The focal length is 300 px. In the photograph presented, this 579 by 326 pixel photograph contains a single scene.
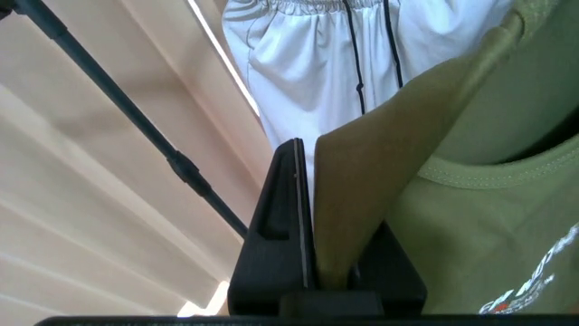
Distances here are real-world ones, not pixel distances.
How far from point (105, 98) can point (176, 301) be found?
92.7 centimetres

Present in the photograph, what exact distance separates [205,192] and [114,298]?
89.7 centimetres

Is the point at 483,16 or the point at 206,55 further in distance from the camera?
the point at 206,55

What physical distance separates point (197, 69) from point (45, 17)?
1.229 feet

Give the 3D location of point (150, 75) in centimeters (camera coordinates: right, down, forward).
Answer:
(-29.8, -19.4, 64.6)

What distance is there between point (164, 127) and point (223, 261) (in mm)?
622

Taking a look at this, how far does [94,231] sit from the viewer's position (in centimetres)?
86.8

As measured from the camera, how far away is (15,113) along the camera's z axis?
0.648m

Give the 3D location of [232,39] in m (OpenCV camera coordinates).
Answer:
(-0.090, -0.213, 0.501)

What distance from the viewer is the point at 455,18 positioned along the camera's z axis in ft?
1.163

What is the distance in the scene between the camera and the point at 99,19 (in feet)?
1.847

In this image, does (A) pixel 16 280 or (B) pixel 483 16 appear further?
(A) pixel 16 280

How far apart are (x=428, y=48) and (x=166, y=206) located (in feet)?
2.560

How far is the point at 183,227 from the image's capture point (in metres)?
0.936

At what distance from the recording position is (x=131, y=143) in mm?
743

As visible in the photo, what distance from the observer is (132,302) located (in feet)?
3.759

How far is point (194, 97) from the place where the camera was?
2.336 ft

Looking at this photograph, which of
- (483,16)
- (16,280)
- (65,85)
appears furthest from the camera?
(16,280)

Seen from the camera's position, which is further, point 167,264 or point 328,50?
point 167,264

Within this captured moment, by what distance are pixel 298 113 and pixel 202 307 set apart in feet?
3.651

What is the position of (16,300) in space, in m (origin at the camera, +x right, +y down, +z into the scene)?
(-0.877, 0.448, 0.952)

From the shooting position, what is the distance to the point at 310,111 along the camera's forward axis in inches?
22.03

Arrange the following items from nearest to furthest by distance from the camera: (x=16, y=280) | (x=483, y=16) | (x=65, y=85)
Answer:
(x=483, y=16)
(x=65, y=85)
(x=16, y=280)
